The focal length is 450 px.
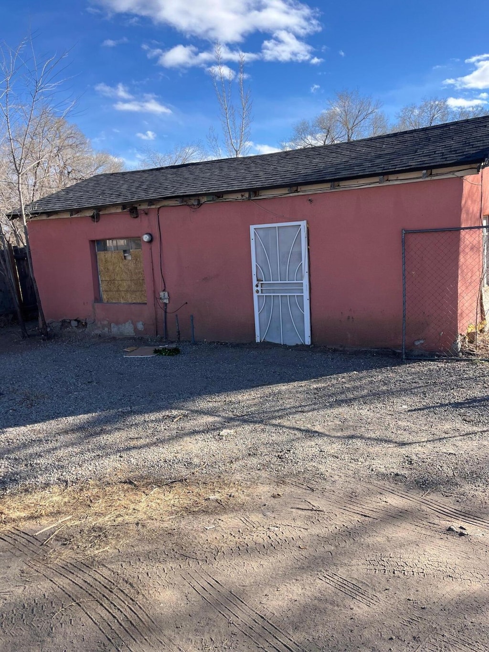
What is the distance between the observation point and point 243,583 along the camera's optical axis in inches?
100

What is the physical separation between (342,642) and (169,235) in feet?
27.6

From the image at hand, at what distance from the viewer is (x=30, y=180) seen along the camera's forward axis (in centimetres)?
1850

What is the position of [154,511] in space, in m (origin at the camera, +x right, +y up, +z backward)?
(-0.67, -1.38, -3.36)

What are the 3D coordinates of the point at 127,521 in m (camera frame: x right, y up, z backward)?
(-0.84, -1.41, -3.23)

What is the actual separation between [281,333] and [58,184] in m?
17.3

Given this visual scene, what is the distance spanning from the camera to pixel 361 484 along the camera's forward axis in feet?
11.8

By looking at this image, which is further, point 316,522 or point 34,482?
point 34,482

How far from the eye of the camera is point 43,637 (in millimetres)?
2270

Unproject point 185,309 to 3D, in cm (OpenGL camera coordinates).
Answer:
(-127, 35, -968)

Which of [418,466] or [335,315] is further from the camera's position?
[335,315]

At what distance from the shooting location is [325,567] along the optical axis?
2646 mm

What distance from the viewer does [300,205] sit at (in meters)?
8.12

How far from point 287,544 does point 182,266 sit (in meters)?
7.35

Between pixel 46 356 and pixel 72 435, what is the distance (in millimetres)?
4702

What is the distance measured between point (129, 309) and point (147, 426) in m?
5.64

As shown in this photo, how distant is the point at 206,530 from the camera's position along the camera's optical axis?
3.08 metres

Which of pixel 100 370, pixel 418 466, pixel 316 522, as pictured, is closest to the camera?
pixel 316 522

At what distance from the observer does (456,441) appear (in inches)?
170

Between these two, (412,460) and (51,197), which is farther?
(51,197)

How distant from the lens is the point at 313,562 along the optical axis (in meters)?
2.69

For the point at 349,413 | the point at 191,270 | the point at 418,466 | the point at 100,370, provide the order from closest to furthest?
the point at 418,466, the point at 349,413, the point at 100,370, the point at 191,270

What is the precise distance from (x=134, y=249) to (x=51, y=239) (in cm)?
246
